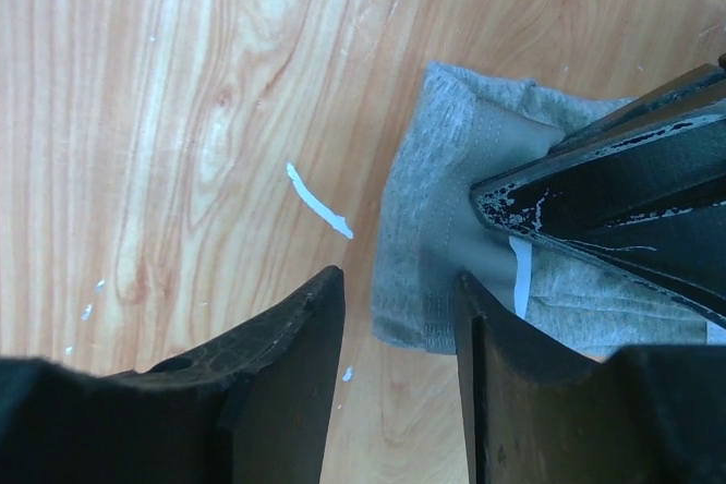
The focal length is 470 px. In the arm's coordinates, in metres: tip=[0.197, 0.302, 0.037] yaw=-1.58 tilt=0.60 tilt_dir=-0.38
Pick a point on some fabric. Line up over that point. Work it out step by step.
Fabric: pixel (489, 122)
Spot straight below the gripper: (393, 270)
Offset right in the image ≈ 0.031 m
Offset up in the image ≈ 0.048 m
Image right, in the arm's axes = (cos(yaw), sin(yaw)) = (cos(-1.58), sin(-1.58)) = (-0.009, -1.000)
Image up, in the arm's axes = (-sin(yaw), cos(yaw)) = (1.000, -0.009)
Move = offset right × image right + offset up × image up = 0.031 × (-0.009, -1.000) + 0.048 × (1.000, -0.009) = (0.048, -0.031) m
New position = tip + move = (0.197, 0.302) + (0.048, -0.031) = (0.245, 0.271) m
Distance to move = √(0.048² + (-0.031)²) = 0.057 m
Lined up already (within 0.02 m)? 0.057 ≥ 0.02, so no
